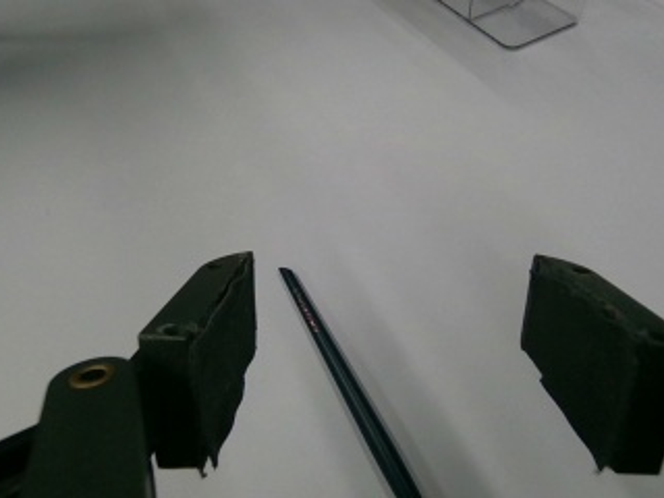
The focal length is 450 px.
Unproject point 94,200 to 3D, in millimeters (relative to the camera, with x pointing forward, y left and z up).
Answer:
(253, 131, 27)

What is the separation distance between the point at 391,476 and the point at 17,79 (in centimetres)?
36.3

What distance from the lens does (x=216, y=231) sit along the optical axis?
229 mm

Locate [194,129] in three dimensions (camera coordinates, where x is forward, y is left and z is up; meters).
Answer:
(0.276, 0.083, 0.072)

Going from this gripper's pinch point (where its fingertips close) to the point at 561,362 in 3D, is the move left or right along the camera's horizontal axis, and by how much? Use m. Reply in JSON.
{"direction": "right", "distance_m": 0.031}

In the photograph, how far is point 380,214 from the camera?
0.723ft

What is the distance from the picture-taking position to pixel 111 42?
1.134 feet

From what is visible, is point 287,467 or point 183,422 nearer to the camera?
point 183,422

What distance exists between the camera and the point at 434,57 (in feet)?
0.938

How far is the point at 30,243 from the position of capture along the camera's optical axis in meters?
0.240

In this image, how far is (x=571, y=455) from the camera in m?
0.152

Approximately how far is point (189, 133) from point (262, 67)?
72 mm

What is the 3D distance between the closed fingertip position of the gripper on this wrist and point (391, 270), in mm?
92

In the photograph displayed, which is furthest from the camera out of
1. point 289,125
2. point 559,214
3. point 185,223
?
point 289,125

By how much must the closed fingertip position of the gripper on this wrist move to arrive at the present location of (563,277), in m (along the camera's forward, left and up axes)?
(-0.026, -0.033, 0.001)

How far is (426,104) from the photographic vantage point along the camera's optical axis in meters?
0.261

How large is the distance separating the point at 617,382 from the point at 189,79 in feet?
1.006

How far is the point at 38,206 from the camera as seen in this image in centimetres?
25.5

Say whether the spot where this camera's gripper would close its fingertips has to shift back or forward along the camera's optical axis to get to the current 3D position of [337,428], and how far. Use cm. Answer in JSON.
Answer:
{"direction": "forward", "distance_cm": 5.6}

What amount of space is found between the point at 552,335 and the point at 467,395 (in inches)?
3.56

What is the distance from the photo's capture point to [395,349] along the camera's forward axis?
18.2 centimetres

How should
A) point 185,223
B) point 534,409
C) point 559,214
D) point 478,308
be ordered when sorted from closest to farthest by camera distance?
point 534,409, point 478,308, point 559,214, point 185,223

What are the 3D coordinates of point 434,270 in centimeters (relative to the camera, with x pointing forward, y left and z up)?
(19.9, -4.6, -1.0)

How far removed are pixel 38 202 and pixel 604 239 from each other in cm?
29.4

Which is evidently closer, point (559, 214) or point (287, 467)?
point (287, 467)

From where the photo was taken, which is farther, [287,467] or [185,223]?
[185,223]

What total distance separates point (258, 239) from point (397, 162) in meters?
0.083
